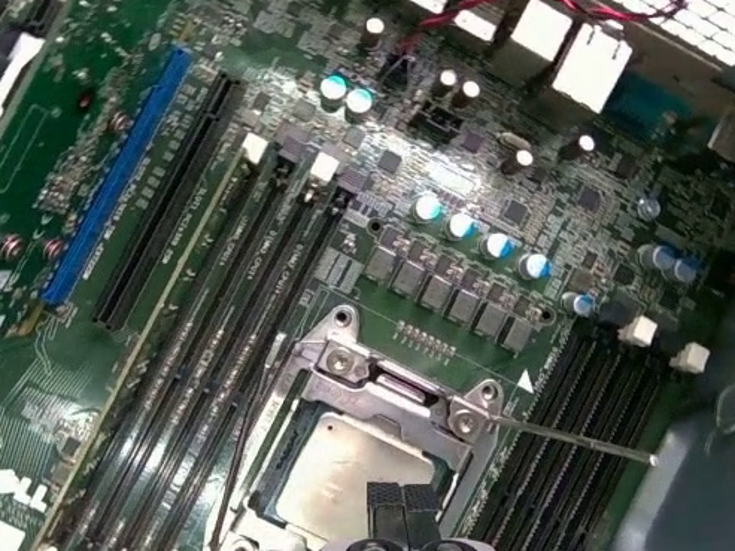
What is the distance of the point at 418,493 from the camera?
154mm

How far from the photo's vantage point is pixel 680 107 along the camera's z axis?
0.639ft

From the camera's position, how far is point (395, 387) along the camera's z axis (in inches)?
7.66

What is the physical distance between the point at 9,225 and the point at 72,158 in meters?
0.024

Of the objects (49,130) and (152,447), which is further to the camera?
(152,447)

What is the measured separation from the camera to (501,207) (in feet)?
0.662

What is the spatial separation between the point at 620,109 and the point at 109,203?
0.171 m

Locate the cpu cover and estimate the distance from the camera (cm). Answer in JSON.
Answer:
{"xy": [392, 393], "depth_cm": 19.3}

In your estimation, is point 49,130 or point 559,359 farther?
point 559,359

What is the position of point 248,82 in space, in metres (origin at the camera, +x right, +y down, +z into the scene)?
(-0.040, -0.064, 0.193)

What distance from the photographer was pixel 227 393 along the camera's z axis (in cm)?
19.3

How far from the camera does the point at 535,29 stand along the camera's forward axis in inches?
6.81

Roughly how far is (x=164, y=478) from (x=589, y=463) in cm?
14.2

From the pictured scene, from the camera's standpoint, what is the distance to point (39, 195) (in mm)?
146

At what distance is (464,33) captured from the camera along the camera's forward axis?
187mm

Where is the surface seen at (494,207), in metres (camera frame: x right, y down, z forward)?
(0.043, -0.023, 0.202)

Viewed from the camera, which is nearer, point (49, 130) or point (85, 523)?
point (49, 130)

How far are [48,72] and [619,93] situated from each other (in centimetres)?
16.9
